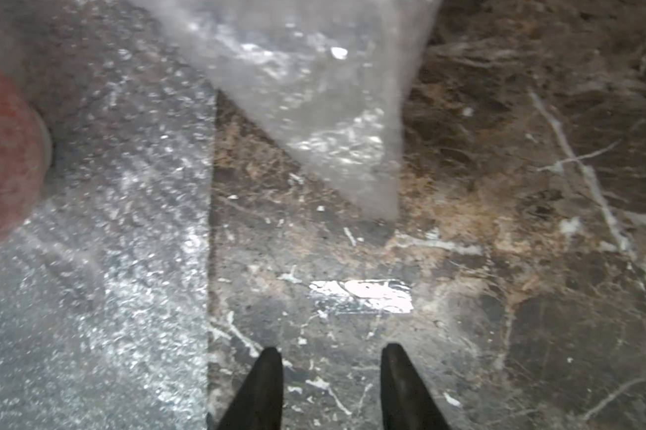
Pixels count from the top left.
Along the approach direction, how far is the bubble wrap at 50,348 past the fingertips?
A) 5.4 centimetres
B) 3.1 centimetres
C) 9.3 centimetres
C)
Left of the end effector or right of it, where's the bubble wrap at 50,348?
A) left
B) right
A)
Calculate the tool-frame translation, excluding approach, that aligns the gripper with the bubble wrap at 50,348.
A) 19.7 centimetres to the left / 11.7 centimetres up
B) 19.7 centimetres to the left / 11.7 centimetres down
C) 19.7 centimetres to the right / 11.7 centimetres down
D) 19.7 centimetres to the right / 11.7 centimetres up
B)
